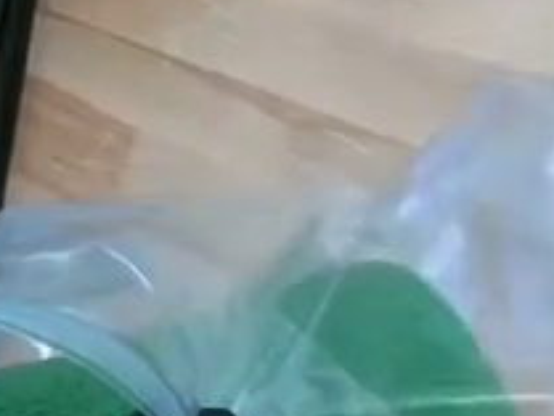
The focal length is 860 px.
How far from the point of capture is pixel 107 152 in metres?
0.521

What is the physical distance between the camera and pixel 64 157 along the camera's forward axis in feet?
1.786

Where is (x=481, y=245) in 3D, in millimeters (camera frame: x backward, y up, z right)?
(-381, -17, 82)

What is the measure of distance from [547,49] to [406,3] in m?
0.065

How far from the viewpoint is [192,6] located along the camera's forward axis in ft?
1.556

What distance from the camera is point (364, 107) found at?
0.420m

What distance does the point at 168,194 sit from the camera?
49.4cm

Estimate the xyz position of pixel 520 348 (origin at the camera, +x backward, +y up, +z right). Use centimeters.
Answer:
(-37.3, -5.9, 9.7)

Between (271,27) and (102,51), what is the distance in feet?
0.407

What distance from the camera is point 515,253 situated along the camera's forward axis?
1.234 feet

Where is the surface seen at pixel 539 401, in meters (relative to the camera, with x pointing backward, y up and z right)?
(-0.369, -0.080, 0.104)

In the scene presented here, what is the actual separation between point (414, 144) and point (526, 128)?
0.161ft

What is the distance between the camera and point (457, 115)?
39.4 cm

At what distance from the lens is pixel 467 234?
0.385 meters

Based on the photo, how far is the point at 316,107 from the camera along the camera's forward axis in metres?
0.435
